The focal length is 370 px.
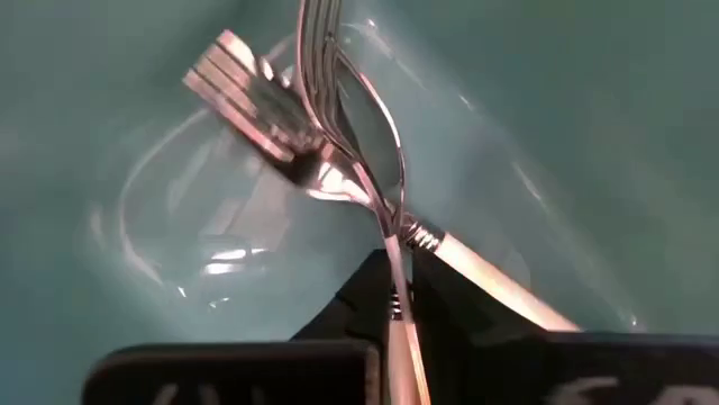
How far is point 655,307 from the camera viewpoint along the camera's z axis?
13.4cm

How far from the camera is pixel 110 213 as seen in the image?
112mm

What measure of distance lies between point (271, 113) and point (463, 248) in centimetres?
7.4

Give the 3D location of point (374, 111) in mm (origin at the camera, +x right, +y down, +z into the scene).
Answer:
(3, -29, 117)

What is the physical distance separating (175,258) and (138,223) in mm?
16

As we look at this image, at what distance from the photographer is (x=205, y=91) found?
0.356 feet

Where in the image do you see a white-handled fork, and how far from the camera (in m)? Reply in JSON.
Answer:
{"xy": [490, 278], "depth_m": 0.118}

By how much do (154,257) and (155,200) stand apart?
18 millimetres

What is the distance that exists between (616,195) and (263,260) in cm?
12.7

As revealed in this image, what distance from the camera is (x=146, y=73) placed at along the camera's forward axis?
11.1 centimetres

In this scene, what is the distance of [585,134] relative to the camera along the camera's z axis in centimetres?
13.1

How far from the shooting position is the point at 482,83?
12.4cm

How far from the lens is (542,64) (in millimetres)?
128

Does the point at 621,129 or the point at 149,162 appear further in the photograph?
the point at 621,129

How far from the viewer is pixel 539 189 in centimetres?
12.6

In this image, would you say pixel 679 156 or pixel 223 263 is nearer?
pixel 223 263

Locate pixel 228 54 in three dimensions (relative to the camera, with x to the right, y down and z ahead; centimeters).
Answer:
(-4.1, -4.5, 10.9)
